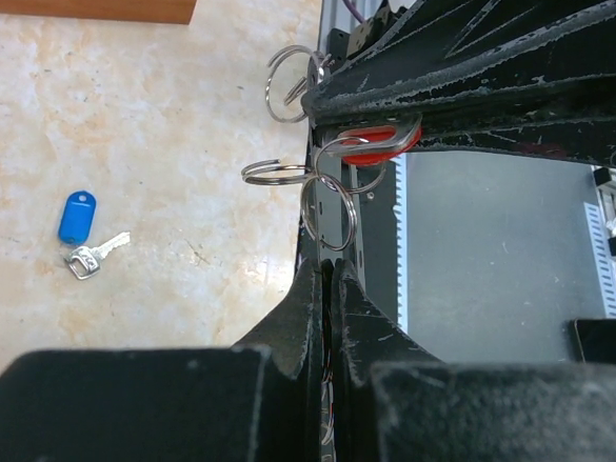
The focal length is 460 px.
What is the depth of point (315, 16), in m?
0.597
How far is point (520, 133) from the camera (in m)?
0.107
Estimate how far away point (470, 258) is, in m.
0.555
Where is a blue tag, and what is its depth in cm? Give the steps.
Pixel: (78, 212)
Opposite edges: (70, 244), (84, 190)
Size in pixels = √((84 - 70)² + (244 - 190)²) = 56 px
Physical size ≈ 4.8 cm
Depth = focal length · physical size / size in pixels = 460 · 4.8 / 56 = 39.4 cm
